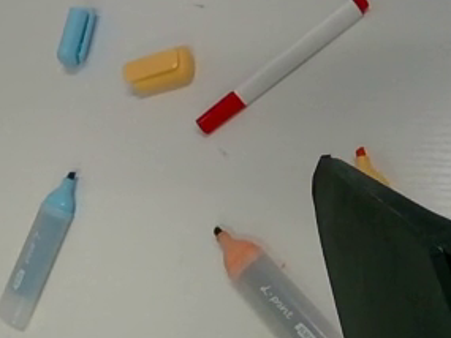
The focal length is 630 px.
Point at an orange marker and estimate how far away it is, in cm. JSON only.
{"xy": [295, 319], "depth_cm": 31.3}
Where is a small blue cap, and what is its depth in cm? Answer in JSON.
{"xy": [79, 26], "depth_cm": 44.9}
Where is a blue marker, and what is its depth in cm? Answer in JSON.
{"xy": [41, 248], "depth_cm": 40.1}
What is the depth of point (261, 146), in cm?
36.3
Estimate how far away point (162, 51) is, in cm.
40.7
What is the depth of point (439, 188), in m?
0.309
